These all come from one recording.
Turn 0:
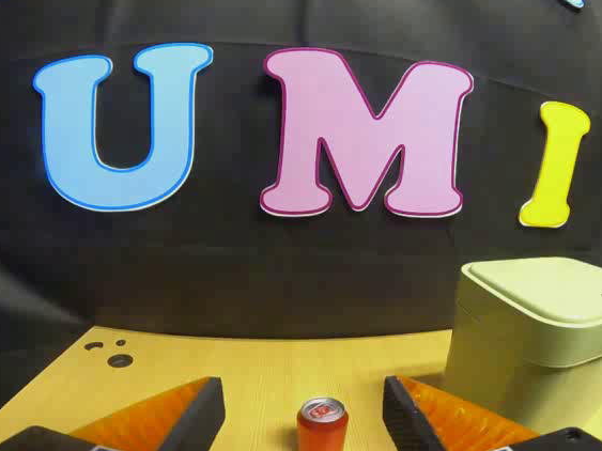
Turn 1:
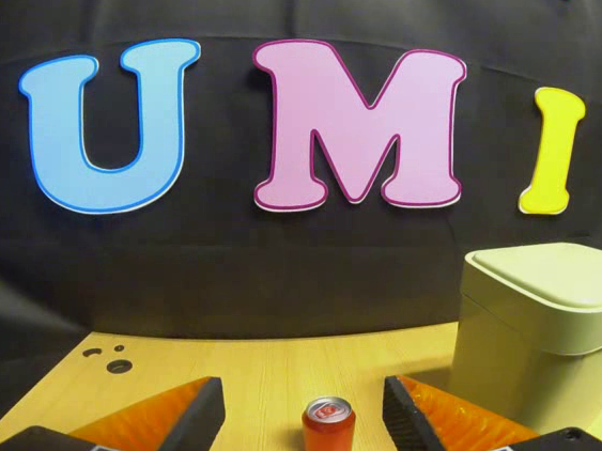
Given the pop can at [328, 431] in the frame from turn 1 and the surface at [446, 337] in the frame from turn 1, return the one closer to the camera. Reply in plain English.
The pop can at [328, 431] in the frame from turn 1 sits closer.

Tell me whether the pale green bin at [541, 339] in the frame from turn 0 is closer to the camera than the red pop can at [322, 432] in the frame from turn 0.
yes

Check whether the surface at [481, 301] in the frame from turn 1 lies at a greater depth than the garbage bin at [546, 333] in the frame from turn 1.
yes

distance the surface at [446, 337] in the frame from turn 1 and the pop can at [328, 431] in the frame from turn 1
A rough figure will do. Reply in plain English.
Around 18 inches.

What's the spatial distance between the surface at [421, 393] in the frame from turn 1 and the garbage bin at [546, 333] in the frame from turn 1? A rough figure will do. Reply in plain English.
Roughly 6 inches.

